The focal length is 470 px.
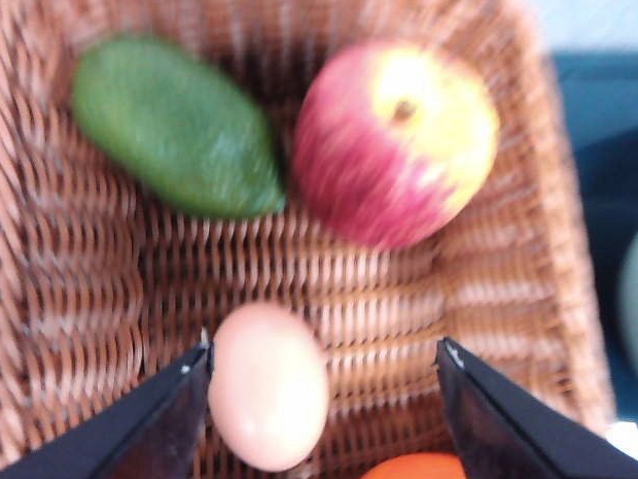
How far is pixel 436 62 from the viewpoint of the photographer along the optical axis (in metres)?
0.162

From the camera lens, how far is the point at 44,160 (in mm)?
160

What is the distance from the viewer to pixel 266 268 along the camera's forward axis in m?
0.204

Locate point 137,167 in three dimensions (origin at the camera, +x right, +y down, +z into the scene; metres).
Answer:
(-0.061, -0.024, 0.159)

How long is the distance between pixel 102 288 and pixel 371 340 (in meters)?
0.111

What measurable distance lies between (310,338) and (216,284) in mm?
51

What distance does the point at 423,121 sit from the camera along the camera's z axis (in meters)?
0.148

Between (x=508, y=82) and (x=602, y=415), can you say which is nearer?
(x=602, y=415)

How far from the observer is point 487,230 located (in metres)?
0.191

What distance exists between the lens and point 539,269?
171 millimetres

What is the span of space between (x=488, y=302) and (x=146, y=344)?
14.0 centimetres

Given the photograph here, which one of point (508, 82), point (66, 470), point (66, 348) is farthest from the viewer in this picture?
point (508, 82)

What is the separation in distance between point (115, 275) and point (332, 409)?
0.104 metres

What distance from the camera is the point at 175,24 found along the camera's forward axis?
0.594ft

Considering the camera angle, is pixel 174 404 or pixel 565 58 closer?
pixel 174 404

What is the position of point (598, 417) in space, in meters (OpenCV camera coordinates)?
(0.096, 0.061, 0.159)

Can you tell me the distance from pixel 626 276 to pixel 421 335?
11.0 cm

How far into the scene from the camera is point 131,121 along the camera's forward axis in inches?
5.98

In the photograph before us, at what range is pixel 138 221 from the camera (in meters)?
0.198

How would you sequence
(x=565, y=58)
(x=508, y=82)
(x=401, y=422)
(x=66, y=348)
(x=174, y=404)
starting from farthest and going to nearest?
1. (x=565, y=58)
2. (x=401, y=422)
3. (x=508, y=82)
4. (x=66, y=348)
5. (x=174, y=404)

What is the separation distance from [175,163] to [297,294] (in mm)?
78

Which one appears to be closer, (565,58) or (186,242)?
(186,242)

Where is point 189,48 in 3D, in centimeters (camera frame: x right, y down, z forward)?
(-5.2, -7.7, 19.2)
